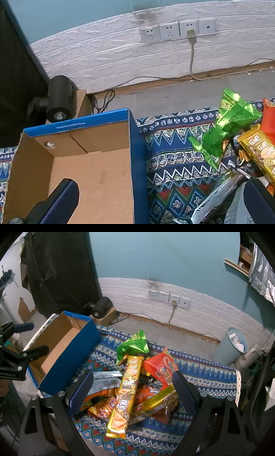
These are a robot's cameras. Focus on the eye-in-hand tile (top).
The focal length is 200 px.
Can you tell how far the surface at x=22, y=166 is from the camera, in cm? 33 centimeters
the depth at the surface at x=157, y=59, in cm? 93 centimeters
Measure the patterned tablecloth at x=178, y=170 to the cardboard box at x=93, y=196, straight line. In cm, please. 17 centimeters
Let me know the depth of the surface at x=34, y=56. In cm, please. 85 centimeters
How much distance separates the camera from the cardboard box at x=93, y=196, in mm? 351 millimeters
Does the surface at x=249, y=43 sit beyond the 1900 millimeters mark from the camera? no
